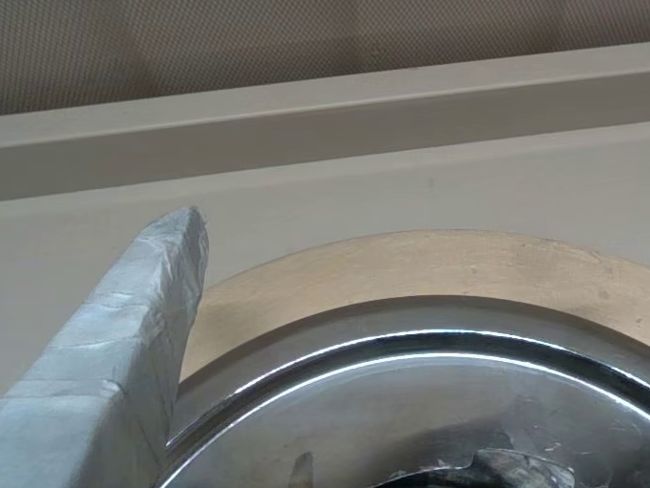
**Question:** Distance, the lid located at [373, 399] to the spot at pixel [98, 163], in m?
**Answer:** About 0.14 m, straight-line.

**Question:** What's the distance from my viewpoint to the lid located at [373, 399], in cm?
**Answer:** It's about 19 cm away.

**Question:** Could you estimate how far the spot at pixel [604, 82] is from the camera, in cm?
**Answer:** Around 22 cm.

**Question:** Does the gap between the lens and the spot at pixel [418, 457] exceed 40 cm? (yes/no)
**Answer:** No.

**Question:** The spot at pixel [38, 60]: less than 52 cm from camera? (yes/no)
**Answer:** Yes.

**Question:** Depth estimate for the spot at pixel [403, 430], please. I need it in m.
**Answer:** The camera is 0.19 m from the spot at pixel [403, 430].

